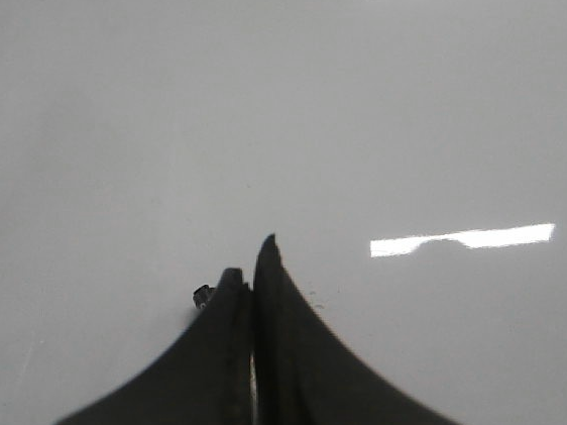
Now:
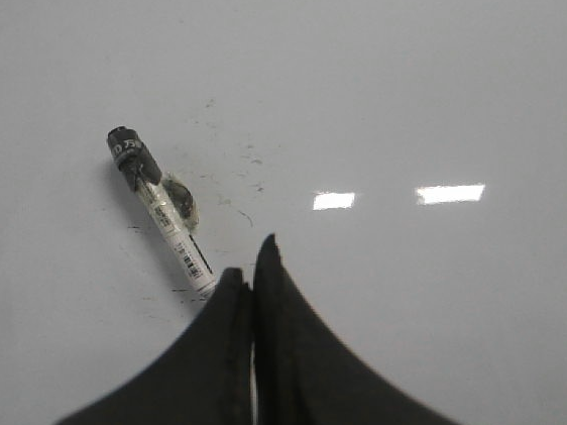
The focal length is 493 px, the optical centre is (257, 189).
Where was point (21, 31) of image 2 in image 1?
[119, 200]
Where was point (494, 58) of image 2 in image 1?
[527, 207]
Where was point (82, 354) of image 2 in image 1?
out of view
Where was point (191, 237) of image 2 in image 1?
hidden
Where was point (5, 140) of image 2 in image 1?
[109, 293]
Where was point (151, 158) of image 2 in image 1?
hidden
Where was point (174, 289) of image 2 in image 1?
hidden
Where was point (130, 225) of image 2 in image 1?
hidden
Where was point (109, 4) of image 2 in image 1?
[188, 174]
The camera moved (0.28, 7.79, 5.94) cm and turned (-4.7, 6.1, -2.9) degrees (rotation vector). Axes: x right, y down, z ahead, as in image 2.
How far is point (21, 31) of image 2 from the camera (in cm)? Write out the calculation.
Same point in image 1: (119, 200)
Lens distortion: small
With the camera's turn undone = (119, 200) rotated by (4.7, -6.1, 2.9) degrees = (61, 151)
Disparity in y = 151 - 31 = 120 px
Pixels from centre = 151 - 189 = -38 px
Depth = (focal length * move down - pixels from centre * move ahead) / disparity = (493 * 7.79 - (-38) * 5.94) / 120 = (3840.47 - (-225.72)) / 120 = 4066.19 / 120 = 33.9 cm
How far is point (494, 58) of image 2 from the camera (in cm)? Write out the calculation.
Same point in image 1: (527, 207)
Lens distortion: small
With the camera's turn undone = (527, 207) rotated by (4.7, -6.1, 2.9) degrees = (462, 178)
Disparity in y = 178 - 58 = 120 px
Pixels from centre = 178 - 189 = -11 px
Depth = (focal length * move down - pixels from centre * move ahead) / disparity = (493 * 7.79 - (-11) * 5.94) / 120 = (3840.47 - (-65.34)) / 120 = 3905.81 / 120 = 32.5 cm
